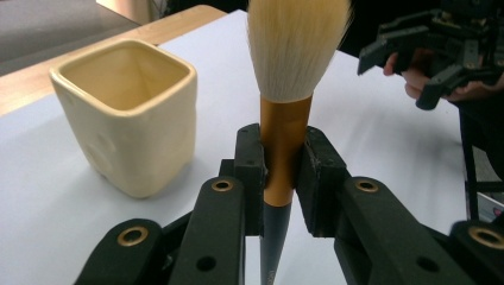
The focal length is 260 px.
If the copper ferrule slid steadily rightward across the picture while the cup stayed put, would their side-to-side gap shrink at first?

no

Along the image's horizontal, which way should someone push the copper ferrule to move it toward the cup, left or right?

left

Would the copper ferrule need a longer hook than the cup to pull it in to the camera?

no

